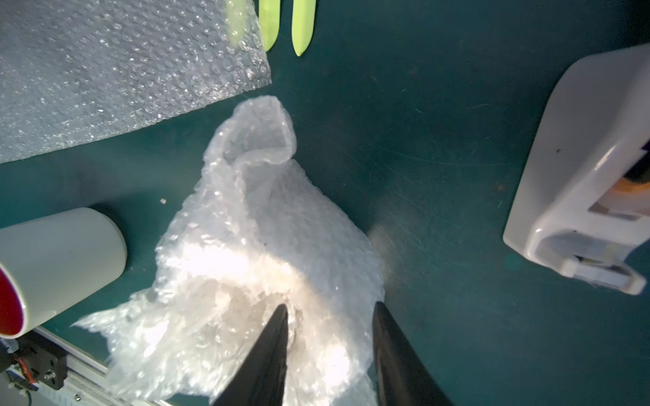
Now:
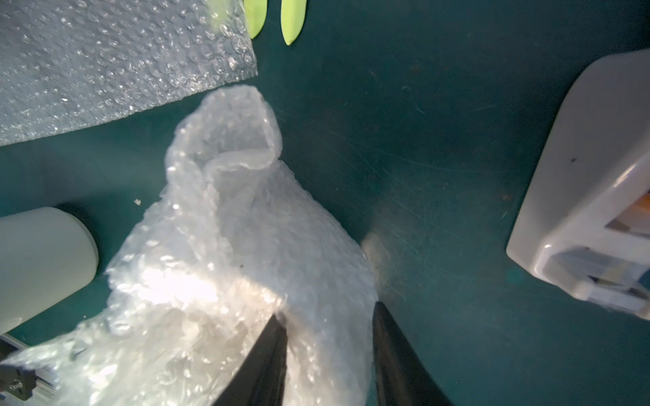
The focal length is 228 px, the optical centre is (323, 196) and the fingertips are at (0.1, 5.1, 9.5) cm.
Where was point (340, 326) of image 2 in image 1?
[349, 294]
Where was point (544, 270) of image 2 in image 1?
[536, 253]
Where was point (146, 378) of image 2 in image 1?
[186, 339]
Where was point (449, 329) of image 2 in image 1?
[452, 315]
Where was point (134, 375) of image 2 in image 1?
[178, 335]
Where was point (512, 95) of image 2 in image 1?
[502, 94]
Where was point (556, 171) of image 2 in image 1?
[545, 162]
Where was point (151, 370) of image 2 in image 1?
[190, 334]
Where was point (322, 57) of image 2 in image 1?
[328, 66]
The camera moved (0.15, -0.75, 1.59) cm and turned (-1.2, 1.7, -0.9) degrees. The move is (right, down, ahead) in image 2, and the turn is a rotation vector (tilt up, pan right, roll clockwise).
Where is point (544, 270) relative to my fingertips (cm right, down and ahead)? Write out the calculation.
Same point in image 1: (536, 253)
Lens distortion: small
Without the rotation = (536, 253) rotated by (1.2, -1.7, 0.9) degrees = (522, 250)
Parallax in x = 522 − 544 = -22 px
Pixels from centre = 522 − 323 = 199 px
Depth = (focal length × move right − pixels from centre × move ahead) ÷ parallax = (228 × 0.15 − 199 × 1.59) ÷ (-22) = (34.2 − 316.41) ÷ (-22) = -282.21 ÷ (-22) = 12.8 cm
Right of the camera ≈ 12.4 cm
Down from the camera ≈ 3.9 cm
Offset = (right, down, depth) − fingertips = (12.4, 3.9, 12.8) − (0.1, 5.1, 9.5) = (12.3, -1.2, 3.3) cm
Between the fingers? no
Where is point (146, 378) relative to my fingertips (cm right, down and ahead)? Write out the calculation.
Same point in image 1: (186, 339)
Lens distortion: small
Without the rotation = (186, 339) rotated by (1.2, -1.7, 0.9) degrees = (176, 333)
Parallax in y = 333 − 378 = -45 px
Pixels from centre = 333 − 196 = 137 px
Depth = (focal length × move down − pixels from centre × move ahead) ÷ parallax = (228 × (-0.75) − 137 × 1.59) ÷ (-45) = (-171 − 217.83) ÷ (-45) = -388.83 ÷ (-45) = 8.6 cm
Right of the camera ≈ -6.8 cm
Down from the camera ≈ 6.4 cm
Offset = (right, down, depth) − fingertips = (-6.8, 6.4, 8.6) − (0.1, 5.1, 9.5) = (-6.9, 1.3, -0.9) cm
Between the fingers? no
